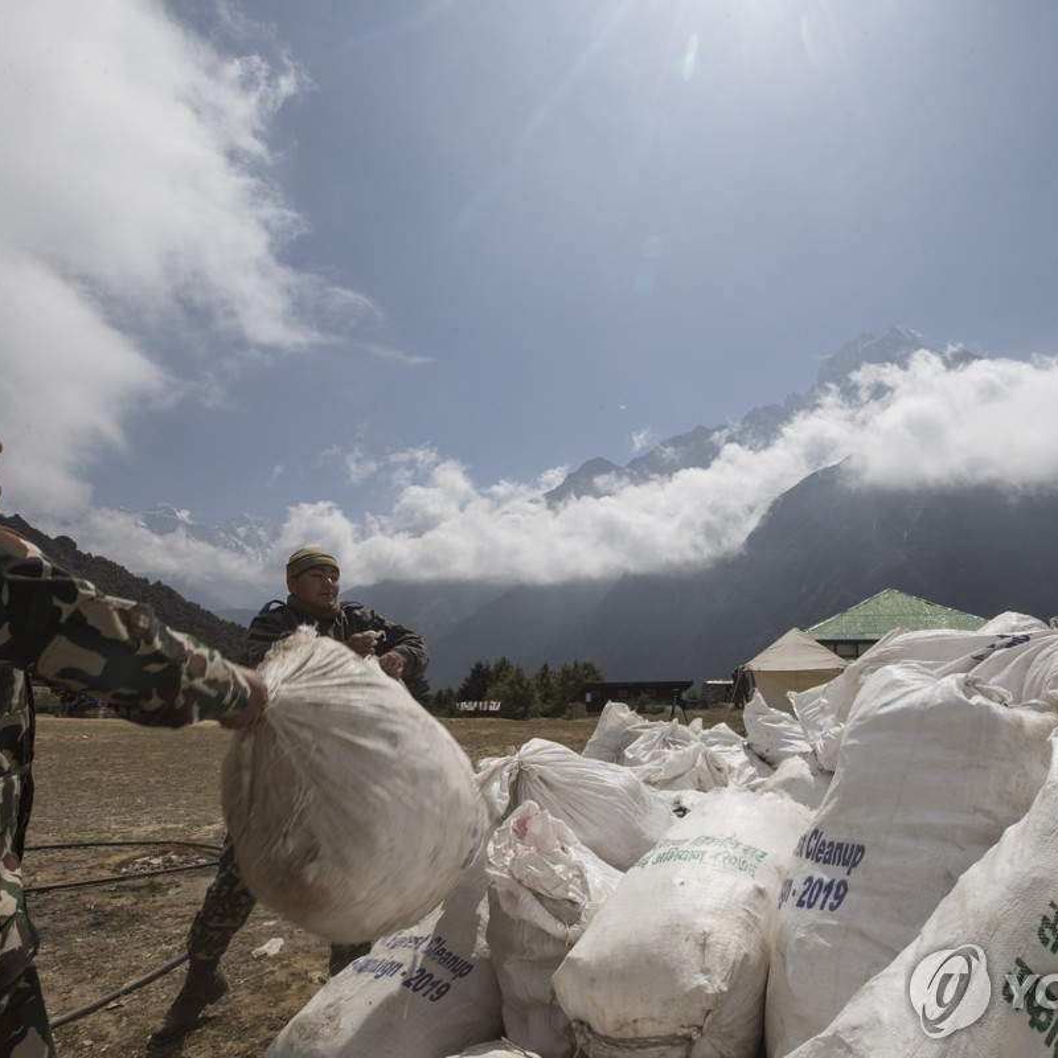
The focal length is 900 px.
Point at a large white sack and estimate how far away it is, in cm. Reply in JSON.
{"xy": [345, 795], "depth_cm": 163.9}
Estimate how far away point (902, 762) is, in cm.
207.8
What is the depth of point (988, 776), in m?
2.021
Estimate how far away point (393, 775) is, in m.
1.680
